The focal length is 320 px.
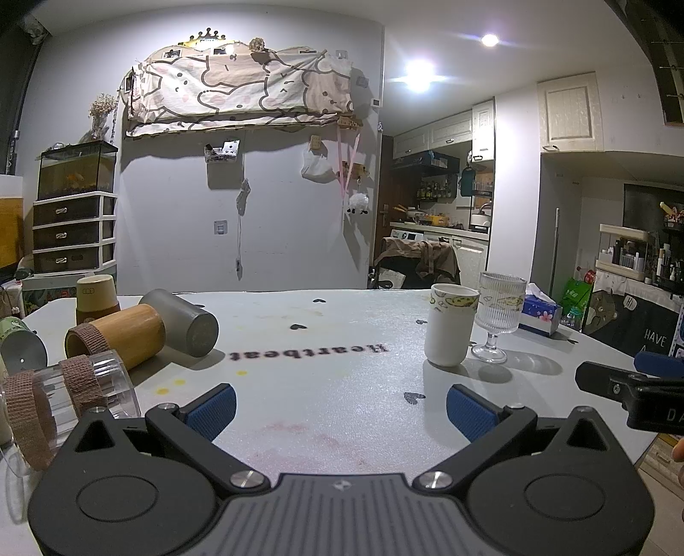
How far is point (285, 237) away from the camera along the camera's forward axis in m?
1.283

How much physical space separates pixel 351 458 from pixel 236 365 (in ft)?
0.652

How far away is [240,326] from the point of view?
49.6 centimetres

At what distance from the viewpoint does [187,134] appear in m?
1.023

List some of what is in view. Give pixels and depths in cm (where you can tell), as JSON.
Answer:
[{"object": "table", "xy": [325, 377], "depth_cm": 36.2}, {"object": "bamboo cup", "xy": [122, 336], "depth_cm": 28.9}, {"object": "green-rimmed cup", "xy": [22, 347]}, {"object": "clear cup", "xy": [92, 391]}, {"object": "grey cup", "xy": [184, 321], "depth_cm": 35.7}]

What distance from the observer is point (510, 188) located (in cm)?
176.9

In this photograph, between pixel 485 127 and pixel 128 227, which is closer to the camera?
pixel 128 227

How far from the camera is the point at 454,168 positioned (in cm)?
288.8

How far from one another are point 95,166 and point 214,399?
1198 millimetres

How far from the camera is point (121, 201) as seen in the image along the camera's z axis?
101.6cm

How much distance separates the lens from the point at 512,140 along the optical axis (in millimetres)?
1658

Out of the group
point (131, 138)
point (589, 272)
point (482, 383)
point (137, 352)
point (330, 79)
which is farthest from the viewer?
point (589, 272)

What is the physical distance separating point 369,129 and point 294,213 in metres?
0.502

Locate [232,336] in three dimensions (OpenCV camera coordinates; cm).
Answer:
(-16.1, 3.7, 45.8)

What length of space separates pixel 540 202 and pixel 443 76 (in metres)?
1.041

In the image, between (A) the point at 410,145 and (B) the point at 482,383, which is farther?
(A) the point at 410,145

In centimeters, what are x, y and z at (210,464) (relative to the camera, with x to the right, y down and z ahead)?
(-3.0, 3.5, 6.3)

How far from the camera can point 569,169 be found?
59.64 inches
